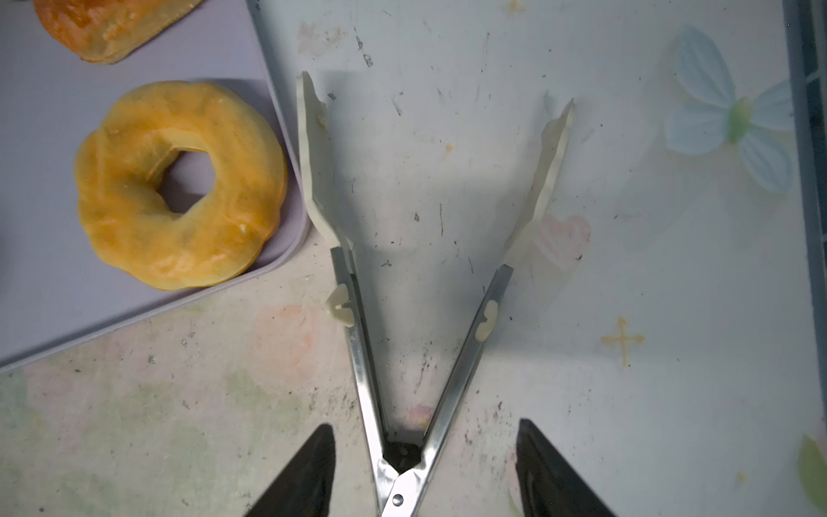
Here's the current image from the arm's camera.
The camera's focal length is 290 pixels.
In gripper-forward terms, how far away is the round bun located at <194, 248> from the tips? 7.3 cm.
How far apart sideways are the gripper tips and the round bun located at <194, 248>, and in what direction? Left: 11.1 cm.
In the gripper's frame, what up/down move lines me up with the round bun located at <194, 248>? Up: 3.2 cm.
